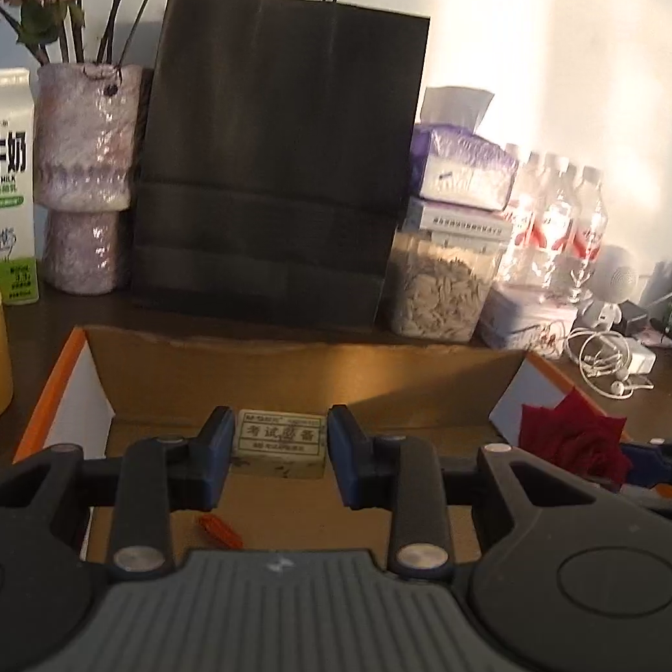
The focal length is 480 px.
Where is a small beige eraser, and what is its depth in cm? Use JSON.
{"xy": [280, 442], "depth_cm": 13.3}
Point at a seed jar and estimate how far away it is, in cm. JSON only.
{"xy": [440, 287], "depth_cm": 48.2}
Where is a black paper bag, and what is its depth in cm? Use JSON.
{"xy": [278, 157], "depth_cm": 44.6}
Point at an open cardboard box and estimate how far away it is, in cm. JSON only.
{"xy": [304, 368], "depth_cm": 31.4}
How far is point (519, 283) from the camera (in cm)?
55.3
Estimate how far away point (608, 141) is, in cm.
53.8
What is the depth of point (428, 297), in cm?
48.7
